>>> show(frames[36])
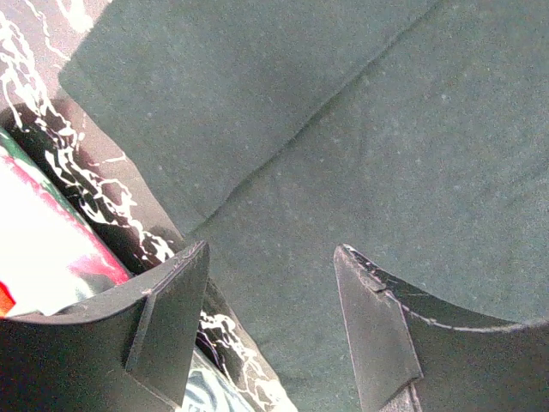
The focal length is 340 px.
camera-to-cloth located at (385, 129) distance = 18.6 cm
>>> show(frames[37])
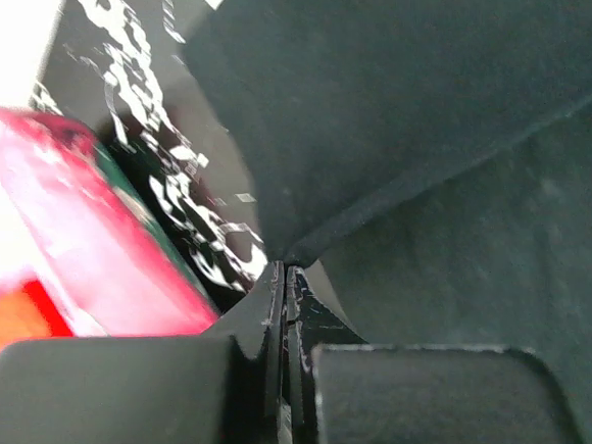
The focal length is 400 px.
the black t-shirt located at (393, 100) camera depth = 16.4 cm
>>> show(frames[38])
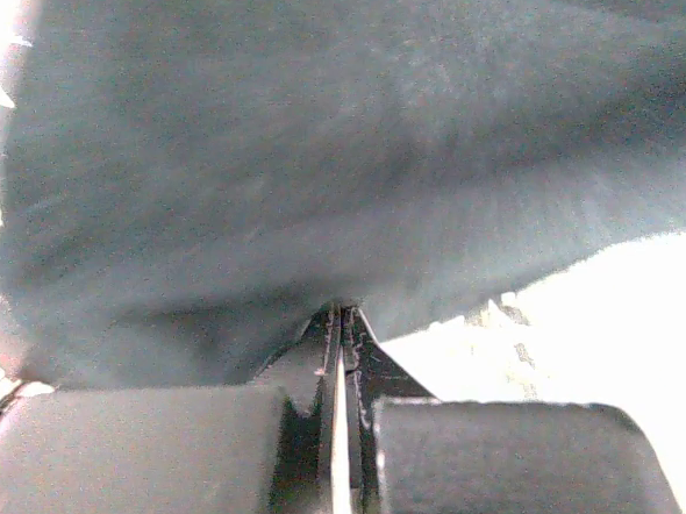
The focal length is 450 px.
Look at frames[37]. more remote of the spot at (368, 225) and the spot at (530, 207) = the spot at (368, 225)
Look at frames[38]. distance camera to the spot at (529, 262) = 18.8 cm
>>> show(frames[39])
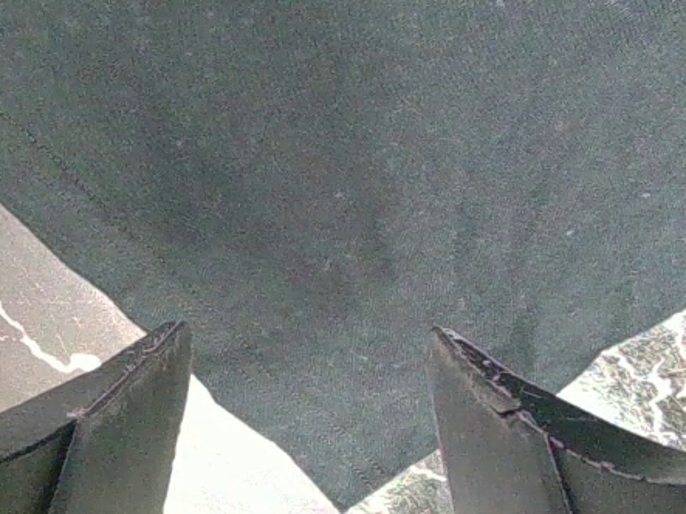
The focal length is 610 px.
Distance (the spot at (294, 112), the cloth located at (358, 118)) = 1.6 cm
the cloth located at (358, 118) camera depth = 15.6 cm
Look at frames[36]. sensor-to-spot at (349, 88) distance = 18.6 cm
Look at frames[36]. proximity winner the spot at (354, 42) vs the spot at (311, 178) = the spot at (354, 42)
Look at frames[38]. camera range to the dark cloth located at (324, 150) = 16.9 cm
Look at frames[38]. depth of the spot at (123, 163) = 17.9 cm
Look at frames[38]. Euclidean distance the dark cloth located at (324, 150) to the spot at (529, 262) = 9.7 cm
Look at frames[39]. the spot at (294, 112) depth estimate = 15.5 cm
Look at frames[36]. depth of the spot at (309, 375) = 25.3 cm
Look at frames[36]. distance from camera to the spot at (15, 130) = 28.8 cm
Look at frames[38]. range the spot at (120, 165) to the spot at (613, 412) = 18.7 cm
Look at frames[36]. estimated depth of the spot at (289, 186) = 21.5 cm
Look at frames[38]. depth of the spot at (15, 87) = 16.5 cm
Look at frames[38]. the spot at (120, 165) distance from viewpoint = 17.9 cm
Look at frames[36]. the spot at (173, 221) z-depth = 25.3 cm
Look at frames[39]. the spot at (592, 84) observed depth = 15.2 cm
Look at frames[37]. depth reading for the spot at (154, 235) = 23.1 cm
